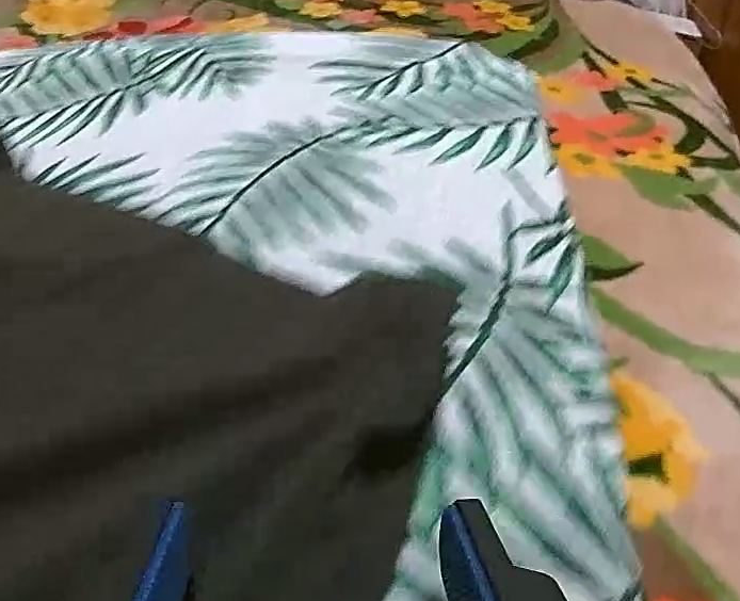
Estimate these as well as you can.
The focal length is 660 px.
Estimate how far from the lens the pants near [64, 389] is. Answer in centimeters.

Estimated at 14.9 cm.

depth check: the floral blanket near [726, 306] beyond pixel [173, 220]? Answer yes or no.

yes

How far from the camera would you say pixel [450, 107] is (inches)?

It's 11.0 in away.

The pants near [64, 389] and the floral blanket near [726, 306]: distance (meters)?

The distance is about 0.576 m.

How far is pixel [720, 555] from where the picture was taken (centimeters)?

Looks like 38.7 cm.

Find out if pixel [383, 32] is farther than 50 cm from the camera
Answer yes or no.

yes

